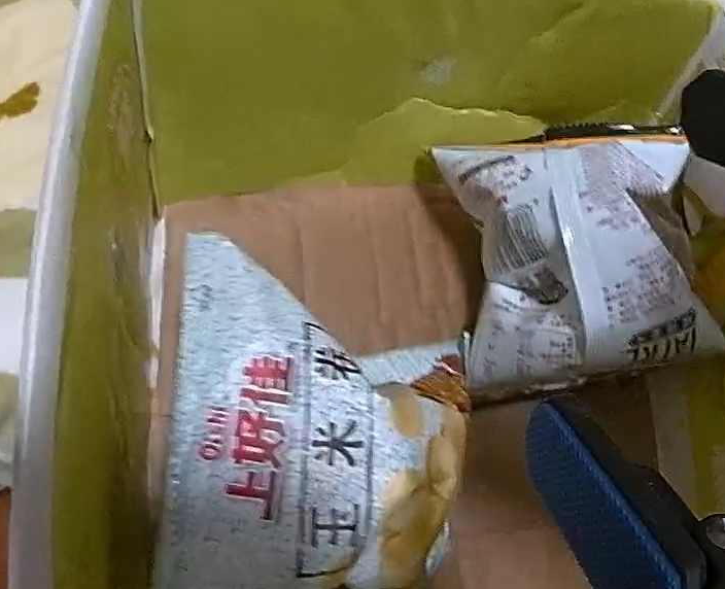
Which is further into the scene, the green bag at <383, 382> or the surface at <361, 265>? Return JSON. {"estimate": null}
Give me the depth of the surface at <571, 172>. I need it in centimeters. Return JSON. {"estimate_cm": 24.0}
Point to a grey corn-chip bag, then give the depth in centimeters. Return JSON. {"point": [305, 461], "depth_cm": 18.1}
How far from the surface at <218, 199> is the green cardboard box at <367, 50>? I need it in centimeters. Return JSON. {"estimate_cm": 9.8}
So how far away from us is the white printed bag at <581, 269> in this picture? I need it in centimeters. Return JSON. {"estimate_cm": 23.0}
